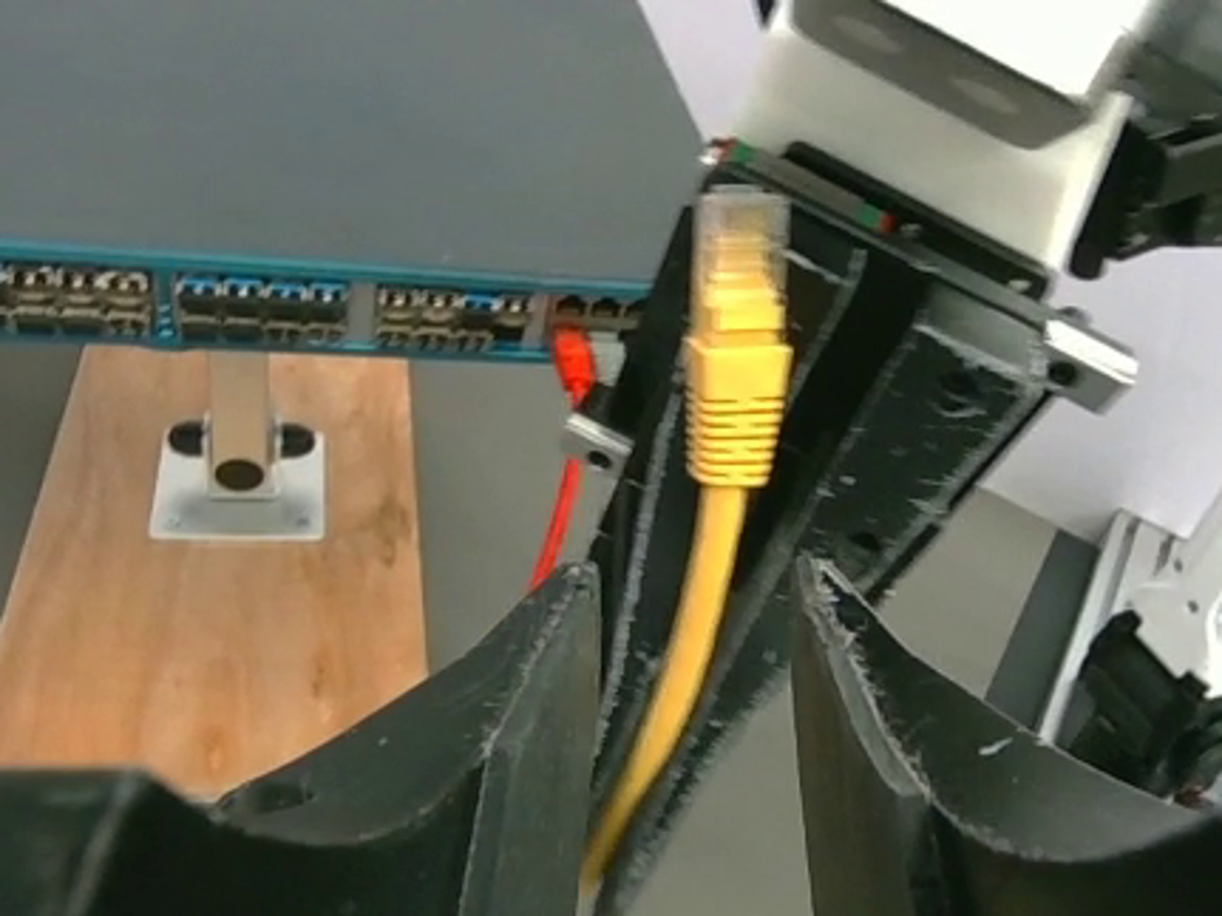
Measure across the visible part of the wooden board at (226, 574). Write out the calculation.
Real size ≈ 21.7 cm
Edge pixels: (20, 566), (417, 583)
Size in pixels = √((417 − 20)² + (583 − 566)²) = 397 px
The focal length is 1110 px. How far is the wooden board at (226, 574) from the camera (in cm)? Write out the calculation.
Depth = focal length × real size / size in pixels = 1110 × 21.7 / 397 = 60.7 cm
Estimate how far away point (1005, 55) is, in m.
0.132
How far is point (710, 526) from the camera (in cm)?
17.4
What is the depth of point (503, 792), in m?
0.077
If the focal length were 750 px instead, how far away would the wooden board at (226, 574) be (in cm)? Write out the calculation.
Depth = focal length × real size / size in pixels = 750 × 21.7 / 397 = 41.0 cm
